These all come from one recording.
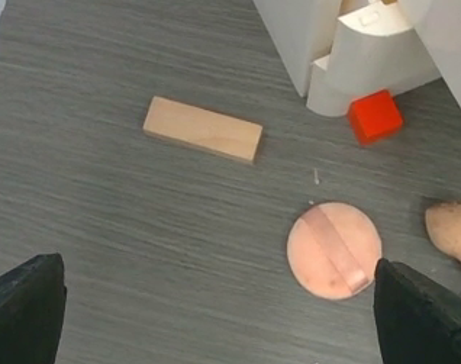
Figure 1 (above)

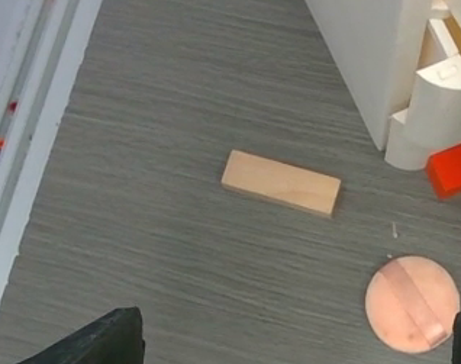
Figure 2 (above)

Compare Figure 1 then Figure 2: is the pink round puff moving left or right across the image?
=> Right
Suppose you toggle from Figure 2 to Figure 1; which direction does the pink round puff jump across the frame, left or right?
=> Left
